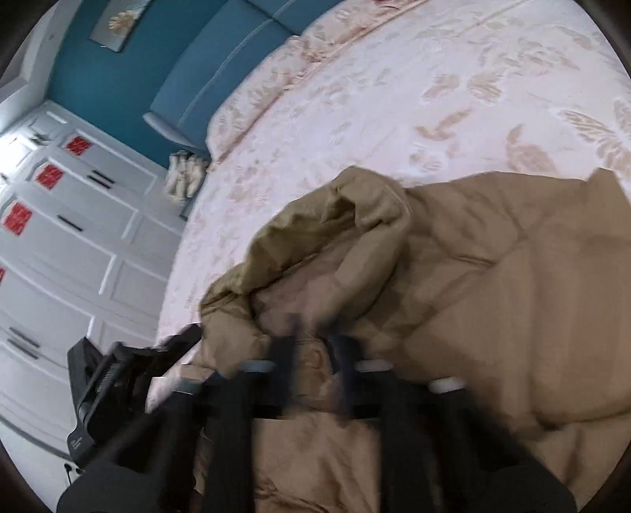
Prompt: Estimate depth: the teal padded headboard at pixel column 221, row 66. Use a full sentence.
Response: The camera sees the teal padded headboard at pixel column 221, row 66 at a depth of 36.6 inches.

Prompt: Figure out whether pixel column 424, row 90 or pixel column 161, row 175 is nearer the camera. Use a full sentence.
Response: Pixel column 161, row 175 and pixel column 424, row 90 differ in depth, and the closer of them is pixel column 424, row 90.

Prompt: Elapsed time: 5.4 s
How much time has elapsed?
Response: The elapsed time is 5.4 seconds.

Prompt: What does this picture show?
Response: A black gripper is in front of a crumpled brown garment on a pale patterned bed, with white cabinet doors and a teal wall behind.

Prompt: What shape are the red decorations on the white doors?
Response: Roughly square

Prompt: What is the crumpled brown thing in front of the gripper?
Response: It is a piece of clothing that looks like a jacket.

